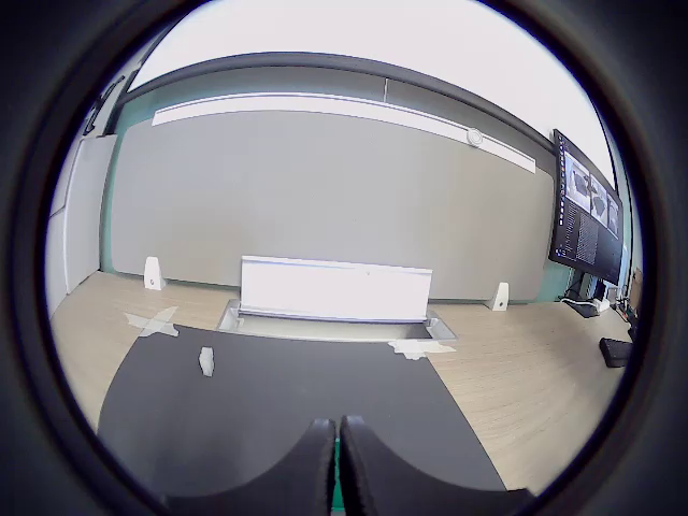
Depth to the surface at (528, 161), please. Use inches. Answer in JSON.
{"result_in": 18.5}

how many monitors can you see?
One

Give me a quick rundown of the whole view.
Fisheye view over a light wood desk with a black mat taped down on it and dark gripper fingers at the bottom edge. A big grey partition stands at the back, with an open cable tray flap at the desk's rear edge. A monitor showing images and text is on the right, and a small whitish piece lies on the mat.

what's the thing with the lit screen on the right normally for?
Displaying a computer's output

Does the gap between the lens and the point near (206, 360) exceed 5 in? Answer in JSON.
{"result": true}

